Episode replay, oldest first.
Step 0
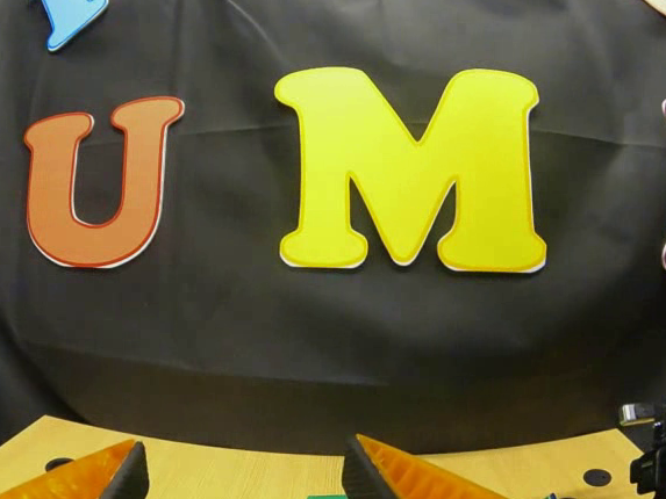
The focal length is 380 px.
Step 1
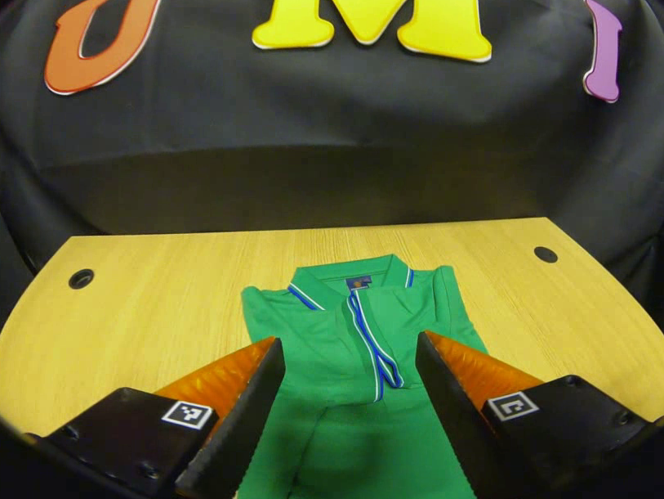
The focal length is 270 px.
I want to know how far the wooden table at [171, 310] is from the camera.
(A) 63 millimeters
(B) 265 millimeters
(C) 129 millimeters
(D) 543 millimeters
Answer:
(B) 265 millimeters
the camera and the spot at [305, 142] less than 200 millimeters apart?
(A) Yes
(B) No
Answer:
(B) No
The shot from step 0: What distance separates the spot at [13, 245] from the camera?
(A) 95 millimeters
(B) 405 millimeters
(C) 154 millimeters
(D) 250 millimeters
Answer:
(B) 405 millimeters
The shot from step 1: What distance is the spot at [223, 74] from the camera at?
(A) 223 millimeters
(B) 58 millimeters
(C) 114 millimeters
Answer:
(A) 223 millimeters
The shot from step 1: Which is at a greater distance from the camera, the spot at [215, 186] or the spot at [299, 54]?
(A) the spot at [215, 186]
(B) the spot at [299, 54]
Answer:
(A) the spot at [215, 186]
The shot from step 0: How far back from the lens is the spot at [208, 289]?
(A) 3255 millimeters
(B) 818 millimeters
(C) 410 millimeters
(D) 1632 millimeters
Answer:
(C) 410 millimeters
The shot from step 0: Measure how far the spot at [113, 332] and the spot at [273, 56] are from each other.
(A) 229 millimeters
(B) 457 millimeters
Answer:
(B) 457 millimeters
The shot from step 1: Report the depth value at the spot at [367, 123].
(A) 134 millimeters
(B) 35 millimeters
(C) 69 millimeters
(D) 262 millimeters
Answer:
(D) 262 millimeters
